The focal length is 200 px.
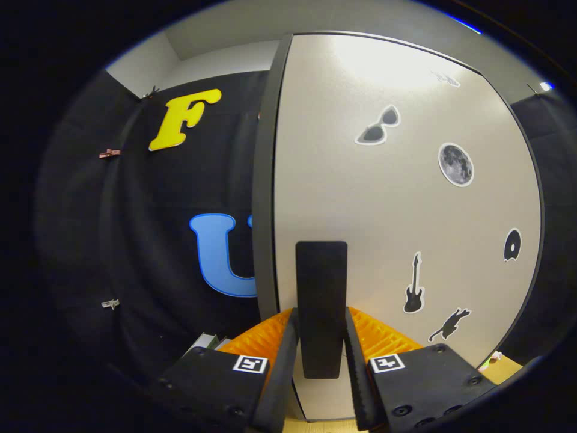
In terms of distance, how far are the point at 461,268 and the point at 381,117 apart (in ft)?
0.564

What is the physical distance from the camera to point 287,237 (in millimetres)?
137

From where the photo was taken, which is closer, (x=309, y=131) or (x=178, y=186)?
(x=309, y=131)

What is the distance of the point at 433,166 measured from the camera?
0.408 feet

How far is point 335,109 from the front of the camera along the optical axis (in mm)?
138

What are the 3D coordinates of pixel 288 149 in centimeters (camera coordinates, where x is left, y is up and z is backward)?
(0.2, 5.8, -14.0)

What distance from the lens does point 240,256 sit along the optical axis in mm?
598

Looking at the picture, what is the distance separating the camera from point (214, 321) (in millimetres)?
606

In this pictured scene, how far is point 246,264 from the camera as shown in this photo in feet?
1.964

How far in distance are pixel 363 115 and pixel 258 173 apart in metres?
0.103

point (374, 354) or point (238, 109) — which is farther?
point (238, 109)

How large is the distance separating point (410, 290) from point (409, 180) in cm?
10.3

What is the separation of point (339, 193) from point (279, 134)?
7.1 cm

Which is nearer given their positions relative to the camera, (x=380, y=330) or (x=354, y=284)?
(x=380, y=330)

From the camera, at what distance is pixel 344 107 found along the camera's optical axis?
137mm

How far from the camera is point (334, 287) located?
10.7cm

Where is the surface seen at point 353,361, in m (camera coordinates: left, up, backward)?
(-0.026, -0.075, -0.060)

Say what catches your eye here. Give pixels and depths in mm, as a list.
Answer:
- cabinet door (400,210): 128 mm
